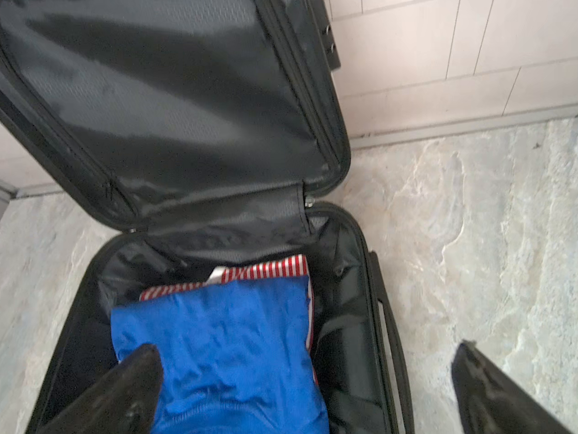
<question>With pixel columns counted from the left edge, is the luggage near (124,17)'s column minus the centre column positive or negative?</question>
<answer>negative</answer>
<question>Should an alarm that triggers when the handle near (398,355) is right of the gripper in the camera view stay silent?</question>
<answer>no</answer>
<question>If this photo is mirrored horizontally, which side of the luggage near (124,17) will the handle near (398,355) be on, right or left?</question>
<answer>left</answer>
